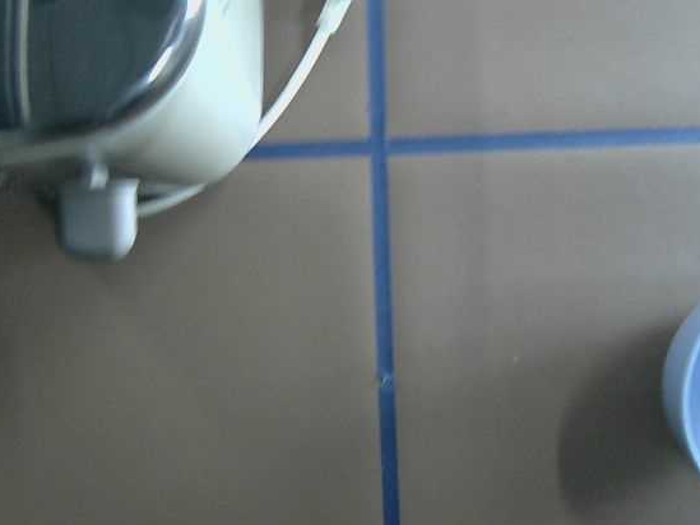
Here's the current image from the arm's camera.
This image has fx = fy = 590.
distance camera to the spot at pixel (640, 396) - 13.9 inches
distance camera to the spot at pixel (676, 297) - 13.8 inches
the spot at pixel (480, 446) camera distance - 13.7 inches
